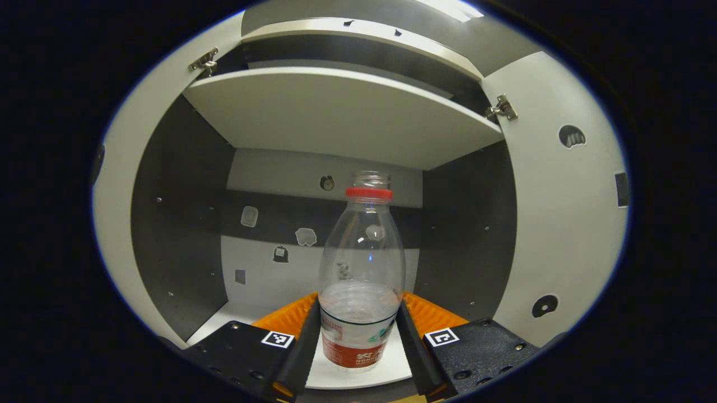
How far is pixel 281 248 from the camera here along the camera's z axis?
1.189 ft

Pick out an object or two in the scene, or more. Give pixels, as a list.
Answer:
- clear bottle (361, 263)

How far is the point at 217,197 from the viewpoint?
29.8cm

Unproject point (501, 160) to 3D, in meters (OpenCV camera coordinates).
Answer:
(0.238, -0.082, 0.216)

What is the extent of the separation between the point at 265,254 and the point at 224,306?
218 mm

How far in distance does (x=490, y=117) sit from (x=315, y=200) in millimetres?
404

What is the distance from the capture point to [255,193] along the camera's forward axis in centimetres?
35.1

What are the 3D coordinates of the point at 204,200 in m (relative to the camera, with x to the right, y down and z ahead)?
(-0.289, -0.008, 0.248)

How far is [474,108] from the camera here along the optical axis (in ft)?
0.814

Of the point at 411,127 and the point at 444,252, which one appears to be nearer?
the point at 411,127

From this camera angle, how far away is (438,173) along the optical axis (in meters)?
0.398

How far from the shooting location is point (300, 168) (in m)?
0.379

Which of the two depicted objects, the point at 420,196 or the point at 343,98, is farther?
the point at 420,196

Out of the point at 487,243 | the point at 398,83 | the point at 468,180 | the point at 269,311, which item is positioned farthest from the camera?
the point at 269,311

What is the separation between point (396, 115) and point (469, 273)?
12.93 inches

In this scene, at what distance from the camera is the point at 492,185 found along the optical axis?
0.782ft

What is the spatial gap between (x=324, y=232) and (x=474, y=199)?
12.52 inches

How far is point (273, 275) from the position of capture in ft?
1.167
